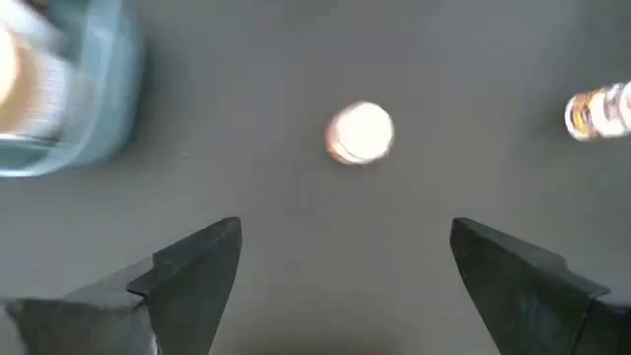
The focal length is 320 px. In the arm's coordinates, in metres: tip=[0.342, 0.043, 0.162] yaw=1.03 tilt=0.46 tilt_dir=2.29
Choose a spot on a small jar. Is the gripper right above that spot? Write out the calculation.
Small jar: pixel (360, 133)
Spot straight below the gripper: (302, 220)
Offset right in the image ~ 0.033 m
Offset up in the image ~ 0.060 m
Image right, in the arm's axes = (cos(yaw), sin(yaw)) = (cos(1.03), sin(1.03)) = (0.515, 0.857)
Image up, in the arm's axes = (-sin(yaw), cos(yaw)) = (-0.857, 0.515)
Move = offset right * image right + offset up * image up = 0.033 * (0.515, 0.857) + 0.060 * (-0.857, 0.515) = (-0.034, 0.059) m
New position = tip + move = (0.342, 0.043) + (-0.034, 0.059) = (0.308, 0.102) m
Length of the move = sqrt((-0.034)**2 + 0.059**2) = 0.068 m
Lined up (within 0.02 m)? 0.068 >= 0.02, so no
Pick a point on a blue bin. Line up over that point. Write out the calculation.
Blue bin: pixel (69, 99)
Spot straight below the gripper: (302, 220)
Offset right in the image ~ -0.145 m
Offset up in the image ~ 0.075 m
Image right, in the arm's axes = (cos(yaw), sin(yaw)) = (cos(1.03), sin(1.03)) = (0.515, 0.857)
Image up, in the arm's axes = (-sin(yaw), cos(yaw)) = (-0.857, 0.515)
Move = offset right * image right + offset up * image up = -0.145 * (0.515, 0.857) + 0.075 * (-0.857, 0.515) = (-0.139, -0.086) m
New position = tip + move = (0.342, 0.043) + (-0.139, -0.086) = (0.203, -0.043) m
Length of the move = sqrt((-0.139)**2 + (-0.086)**2) = 0.163 m
Lined up already (within 0.02 m)? 0.163 >= 0.02, so no
